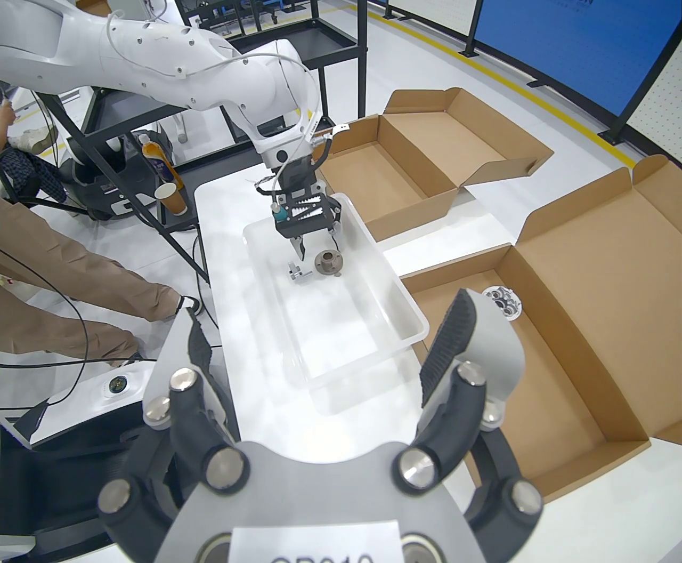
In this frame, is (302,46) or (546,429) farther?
(302,46)

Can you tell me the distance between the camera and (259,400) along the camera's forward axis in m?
0.387

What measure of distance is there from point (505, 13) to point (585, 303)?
7.915 ft

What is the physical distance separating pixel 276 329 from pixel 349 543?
0.408m

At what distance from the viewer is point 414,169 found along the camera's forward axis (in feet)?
1.900

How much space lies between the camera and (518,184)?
1.299 m

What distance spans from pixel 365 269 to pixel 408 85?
2.015 meters

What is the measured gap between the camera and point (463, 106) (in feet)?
2.127

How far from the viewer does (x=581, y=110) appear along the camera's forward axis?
1.564 metres

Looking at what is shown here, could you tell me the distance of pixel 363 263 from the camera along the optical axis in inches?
18.55

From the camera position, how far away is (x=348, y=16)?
2542 mm

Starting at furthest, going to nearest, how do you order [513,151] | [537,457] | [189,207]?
[189,207] → [513,151] → [537,457]

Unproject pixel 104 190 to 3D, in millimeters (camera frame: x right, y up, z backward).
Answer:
(-1150, 447, -1237)

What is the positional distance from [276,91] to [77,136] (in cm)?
60.7

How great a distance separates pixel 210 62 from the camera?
277 mm

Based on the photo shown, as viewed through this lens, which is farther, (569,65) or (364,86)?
(569,65)

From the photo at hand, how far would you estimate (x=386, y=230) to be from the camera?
0.500 meters

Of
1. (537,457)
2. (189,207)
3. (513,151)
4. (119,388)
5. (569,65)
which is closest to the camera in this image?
(537,457)

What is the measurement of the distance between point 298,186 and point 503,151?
549mm

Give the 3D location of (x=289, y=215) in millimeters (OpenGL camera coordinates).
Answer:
(-55, 78, -320)

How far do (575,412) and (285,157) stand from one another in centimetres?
54.7

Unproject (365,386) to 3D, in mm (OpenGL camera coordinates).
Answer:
(48, -165, -387)

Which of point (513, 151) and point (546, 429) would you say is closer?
point (546, 429)
